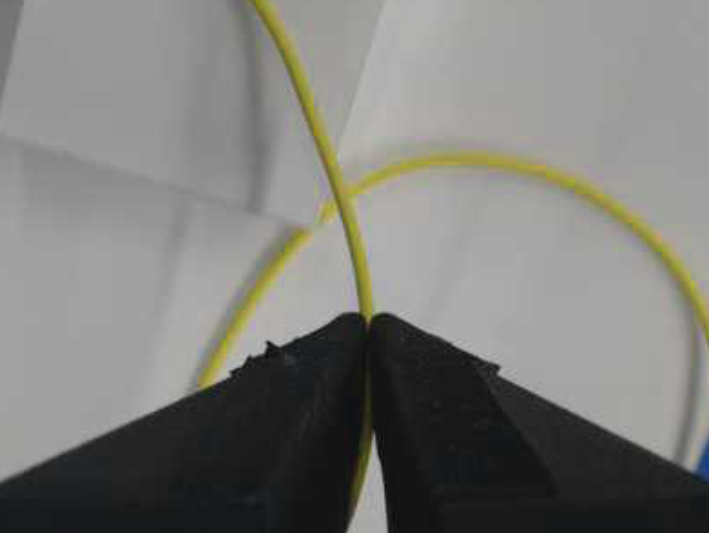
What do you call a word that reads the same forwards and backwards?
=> A palindrome
please estimate depth for the spot at pixel column 630, row 341
=> 222 mm
The spot at pixel column 182, row 115 is less than 100 mm from camera, true?
=> No
Could you check if the point at pixel column 307, row 91 is closer to the camera than 300 mm?
=> Yes
i need the depth for the spot at pixel column 35, row 17
=> 181 mm
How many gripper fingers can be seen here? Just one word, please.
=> Two
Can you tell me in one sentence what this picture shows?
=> Two dark gripper fingers are positioned at a curving yellow cable that loops over a pale, whitish surface.
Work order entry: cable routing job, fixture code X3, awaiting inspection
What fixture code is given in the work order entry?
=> The fixture code is X3.
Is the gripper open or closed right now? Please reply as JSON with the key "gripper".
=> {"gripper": "closed"}
